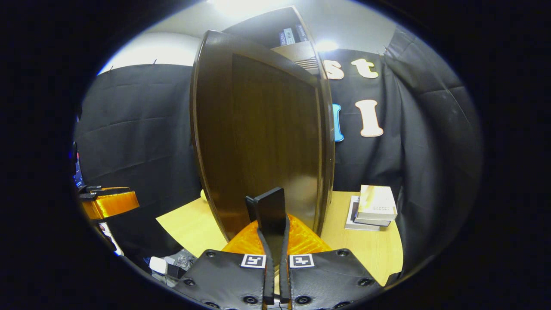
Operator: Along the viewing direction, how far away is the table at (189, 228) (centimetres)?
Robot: about 49.6 centimeters
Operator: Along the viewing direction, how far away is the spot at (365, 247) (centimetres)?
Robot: about 32.3 centimeters
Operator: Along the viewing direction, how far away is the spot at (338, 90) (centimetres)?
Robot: about 83.0 centimeters
